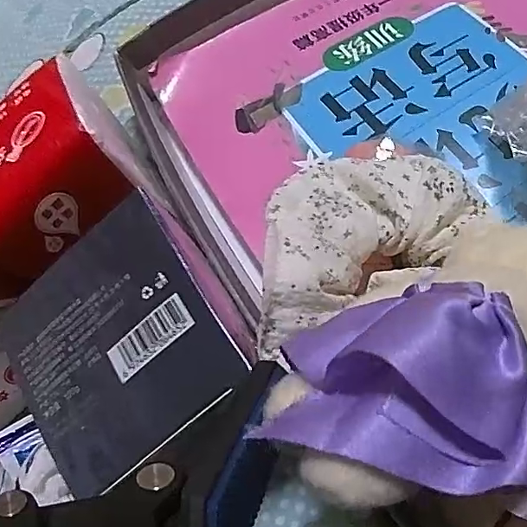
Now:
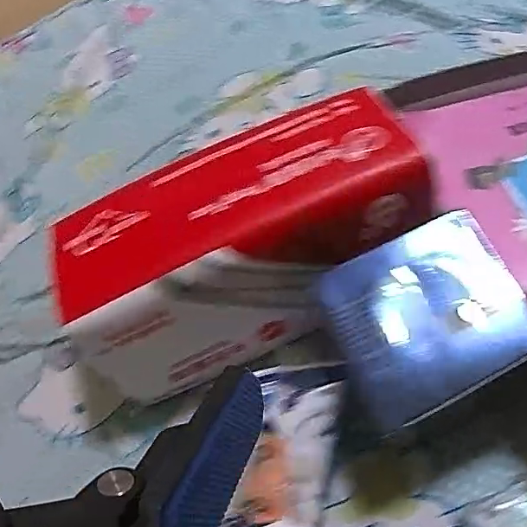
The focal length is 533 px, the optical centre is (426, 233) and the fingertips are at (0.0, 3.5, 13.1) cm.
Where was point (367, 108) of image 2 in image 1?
[37, 89]
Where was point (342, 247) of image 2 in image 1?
[23, 271]
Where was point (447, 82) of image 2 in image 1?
[211, 8]
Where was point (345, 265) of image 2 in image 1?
[29, 291]
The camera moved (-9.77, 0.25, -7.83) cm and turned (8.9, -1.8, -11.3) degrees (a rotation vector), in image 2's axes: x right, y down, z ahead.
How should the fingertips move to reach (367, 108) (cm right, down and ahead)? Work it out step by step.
Same point in image 1: (37, 89)
Lens distortion: too large to triangulate
Depth ~ 24.4 cm
Right of the camera ~ -2.8 cm
Down from the camera ~ -5.9 cm
Offset = (right, down, depth) - fingertips = (-2.8, -5.9, 24.4) - (0.0, 3.5, 13.1) = (-2.8, -9.4, 11.3) cm
Between the fingers? no
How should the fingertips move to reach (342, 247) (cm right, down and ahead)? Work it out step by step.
Same point in image 1: (23, 271)
Lens distortion: too large to triangulate
Depth ~ 22.7 cm
Right of the camera = (x - centre x) * depth / focal length = (342 - 426) * 22.7 / 533 = -3.6 cm
Down from the camera = (y - centre y) * depth / focal length = (247 - 233) * 22.7 / 533 = 0.6 cm
Offset = (right, down, depth) - fingertips = (-3.6, 0.6, 22.7) - (0.0, 3.5, 13.1) = (-3.6, -2.9, 9.6) cm
Between the fingers? no
